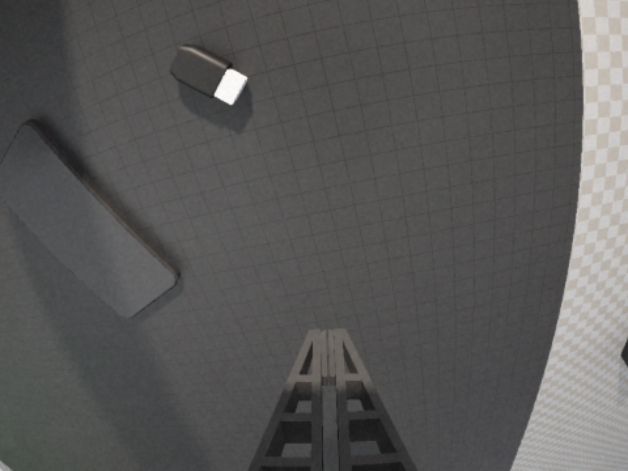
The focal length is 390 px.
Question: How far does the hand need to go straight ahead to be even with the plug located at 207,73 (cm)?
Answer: 11.5 cm

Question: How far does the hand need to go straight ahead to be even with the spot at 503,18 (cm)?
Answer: 12.6 cm

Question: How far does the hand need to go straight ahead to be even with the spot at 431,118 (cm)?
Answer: 12.6 cm

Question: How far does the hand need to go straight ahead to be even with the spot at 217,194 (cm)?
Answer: 12.7 cm

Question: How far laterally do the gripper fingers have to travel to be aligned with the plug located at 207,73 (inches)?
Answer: left 2.2 in

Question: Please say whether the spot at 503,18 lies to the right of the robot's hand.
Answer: yes

